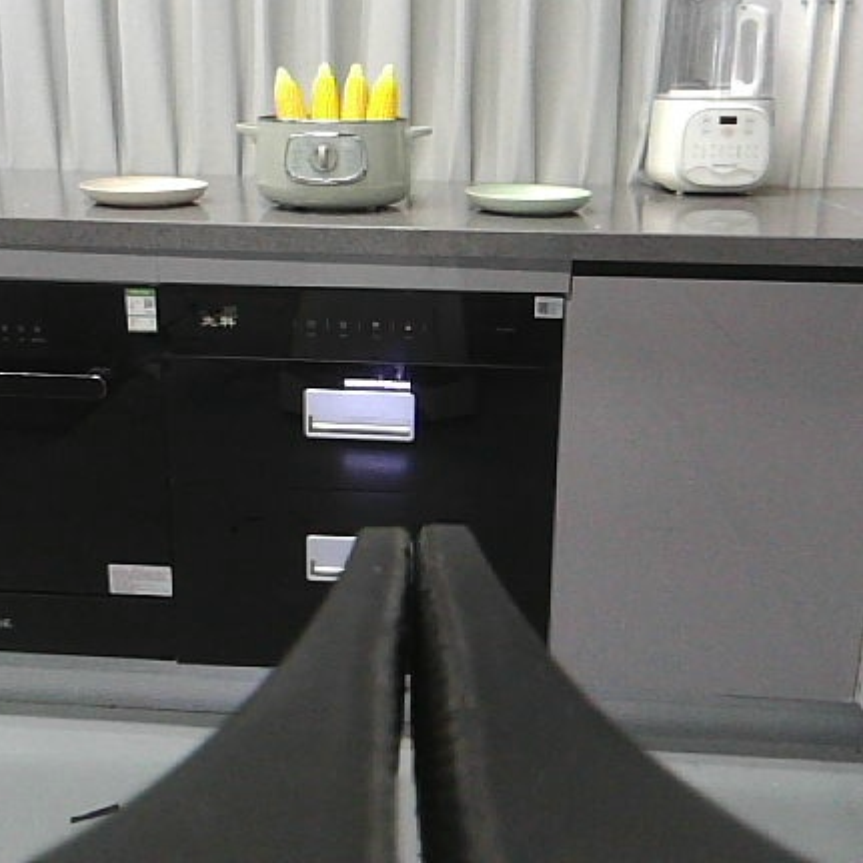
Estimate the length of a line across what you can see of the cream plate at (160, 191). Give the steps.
Physical span ≈ 18.2 cm
Edge pixels: (83, 191), (205, 191)
Span in pixels = 205 - 83 = 122 px
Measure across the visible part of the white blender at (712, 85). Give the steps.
Physical span ≈ 21.4 cm
Edge pixels: (657, 82), (771, 90)
Span in pixels = √((771 - 657)² + (90 - 82)²) = 114 px
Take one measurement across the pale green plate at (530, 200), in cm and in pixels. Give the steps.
Physical span ≈ 18.1 cm
Edge pixels: (469, 200), (589, 200)
Span in pixels = 589 - 469 = 120 px
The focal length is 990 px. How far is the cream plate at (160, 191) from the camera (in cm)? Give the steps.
Depth = focal length × physical span / span in pixels = 990 × 18.2 / 122 = 147.7 cm
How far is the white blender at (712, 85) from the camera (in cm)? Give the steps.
Depth = focal length × physical span / span in pixels = 990 × 21.4 / 114 = 185.8 cm
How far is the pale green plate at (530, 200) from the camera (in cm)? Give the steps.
Depth = focal length × physical span / span in pixels = 990 × 18.1 / 120 = 149.3 cm
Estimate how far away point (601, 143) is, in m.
1.935
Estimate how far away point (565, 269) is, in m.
1.387
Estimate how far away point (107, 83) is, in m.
1.993
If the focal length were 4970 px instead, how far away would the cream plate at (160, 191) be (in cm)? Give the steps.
Depth = focal length × physical span / span in pixels = 4970 × 18.2 / 122 = 741.4 cm
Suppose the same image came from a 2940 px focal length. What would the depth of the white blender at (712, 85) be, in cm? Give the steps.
Depth = focal length × physical span / span in pixels = 2940 × 21.4 / 114 = 551.9 cm
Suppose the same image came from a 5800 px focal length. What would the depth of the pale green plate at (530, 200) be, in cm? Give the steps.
Depth = focal length × physical span / span in pixels = 5800 × 18.1 / 120 = 874.8 cm
